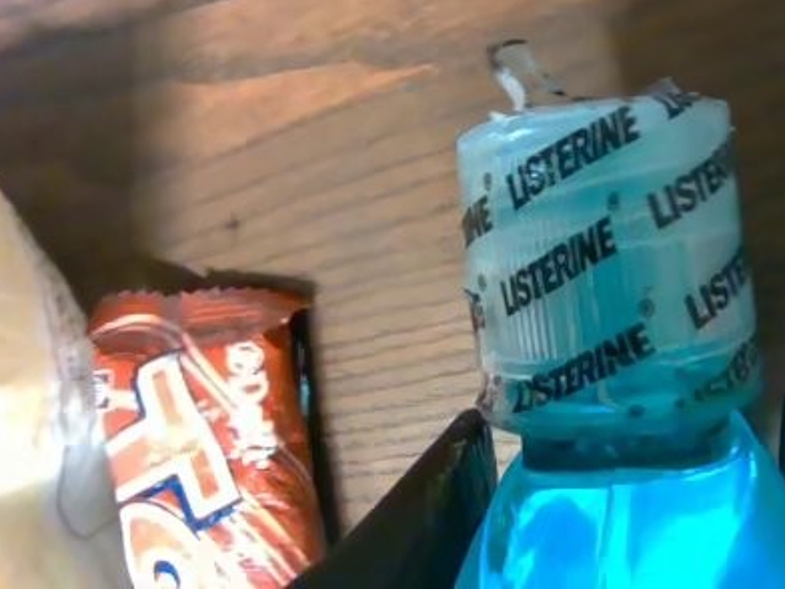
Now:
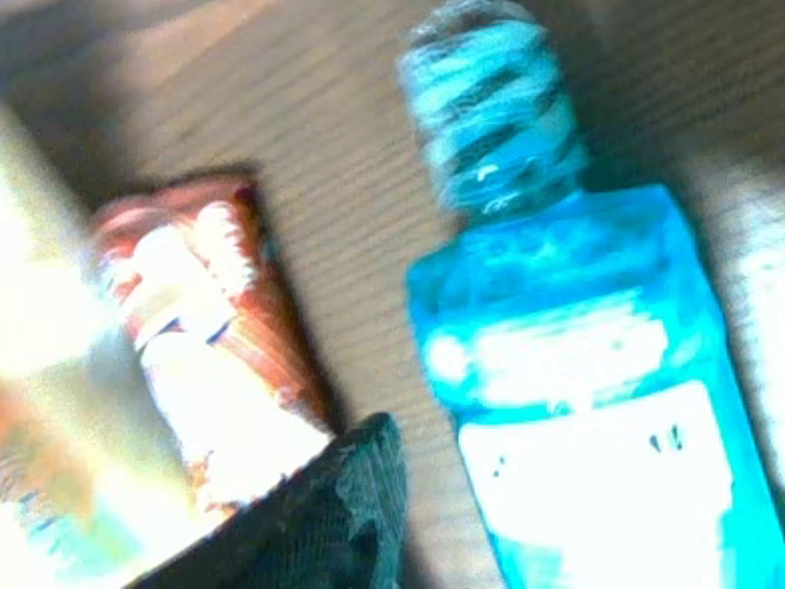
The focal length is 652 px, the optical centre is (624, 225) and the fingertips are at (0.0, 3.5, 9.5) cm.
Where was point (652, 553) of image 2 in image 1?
out of view
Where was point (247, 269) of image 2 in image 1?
[266, 439]
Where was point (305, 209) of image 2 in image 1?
[365, 358]
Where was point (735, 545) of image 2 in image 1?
out of view
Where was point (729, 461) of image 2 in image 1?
out of view
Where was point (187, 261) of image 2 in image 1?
[196, 412]
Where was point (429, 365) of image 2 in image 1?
out of view
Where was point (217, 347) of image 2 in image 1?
[205, 537]
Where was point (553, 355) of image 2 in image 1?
out of view
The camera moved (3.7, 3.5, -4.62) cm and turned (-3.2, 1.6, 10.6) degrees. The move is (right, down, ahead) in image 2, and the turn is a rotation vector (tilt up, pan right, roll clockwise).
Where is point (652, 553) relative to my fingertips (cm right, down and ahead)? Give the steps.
Same point in image 1: out of view, so can't triangulate
Depth by eye ≈ 12.8 cm
Right of the camera = (x − centre x) × depth / focal length = (652 − 624) × 12.8 / 652 = 0.5 cm
Down from the camera = (y − centre y) × depth / focal length = (553 − 225) × 12.8 / 652 = 6.4 cm
From the fingertips = (right, down, depth) − fingertips = (0.5, 6.4, 12.8) − (0.0, 3.5, 9.5) = (0.5, 2.9, 3.3) cm
Between the fingers? no
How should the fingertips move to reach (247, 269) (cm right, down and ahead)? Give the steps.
Same point in image 1: (266, 439)
Lens distortion: small
With the camera's turn undone = (266, 439) rotated by (3.2, -1.6, -10.6) degrees = (292, 465)
Disparity in y = 465 − 269 = 196 px
Pixels from centre = 465 − 225 = 240 px
Depth = (focal length × move down − pixels from centre × move ahead) / disparity = (652 × 3.5 − 240 × (-4.62)) / 196 = (2282 − (-1108.8)) / 196 = 3390.8 / 196 = 17.3 cm
Right of the camera = (x − centre x) × depth / focal length = (247 − 624) × 17.3 / 652 = -10.0 cm
Down from the camera = (y − centre y) × depth / focal length = (269 − 225) × 17.3 / 652 = 1.2 cm
From the fingertips = (right, down, depth) − fingertips = (-10.0, 1.2, 17.3) − (0.0, 3.5, 9.5) = (-10.0, -2.3, 7.8) cm
Between the fingers? no
